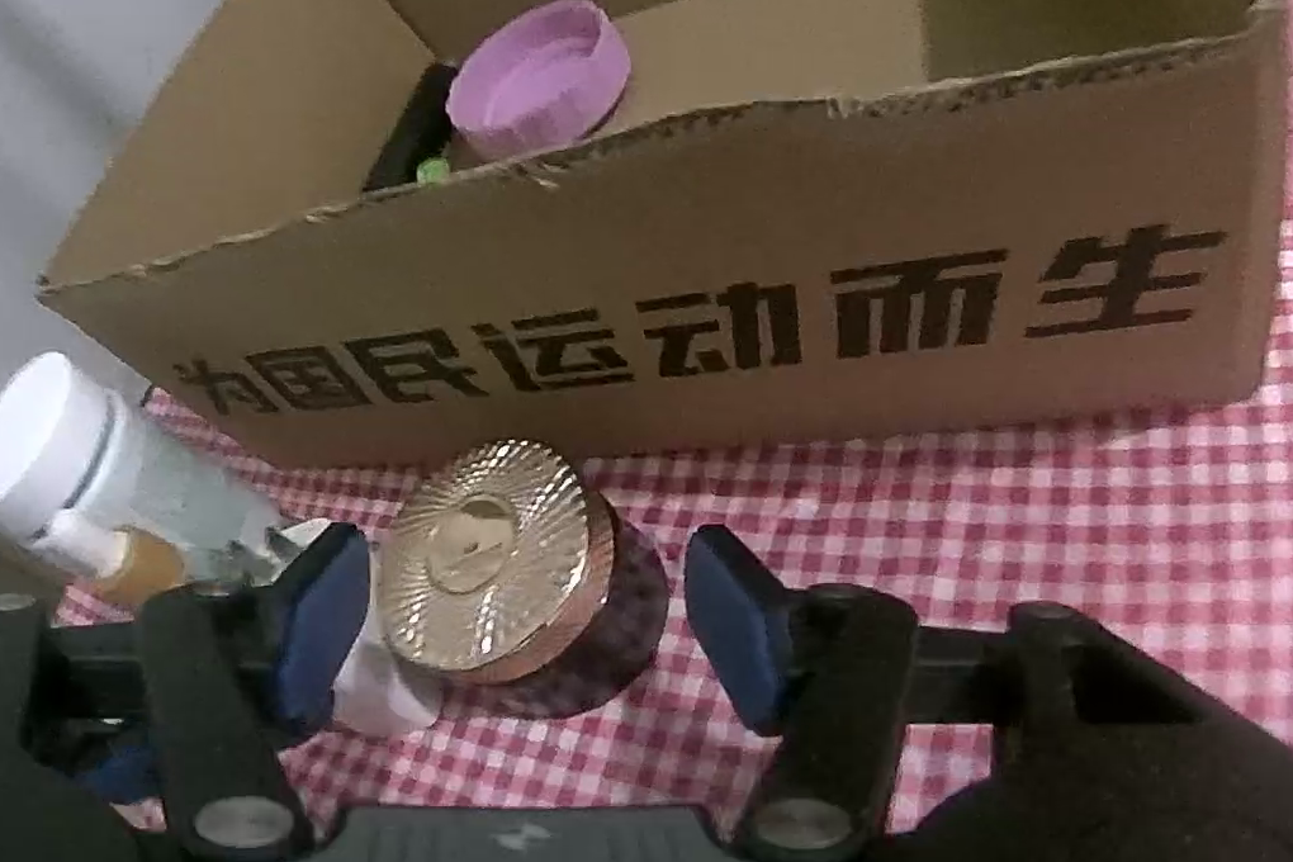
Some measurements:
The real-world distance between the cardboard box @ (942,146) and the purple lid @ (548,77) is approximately 0.260 metres.
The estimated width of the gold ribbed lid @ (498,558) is 0.057 metres.
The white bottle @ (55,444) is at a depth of 0.223 metres.
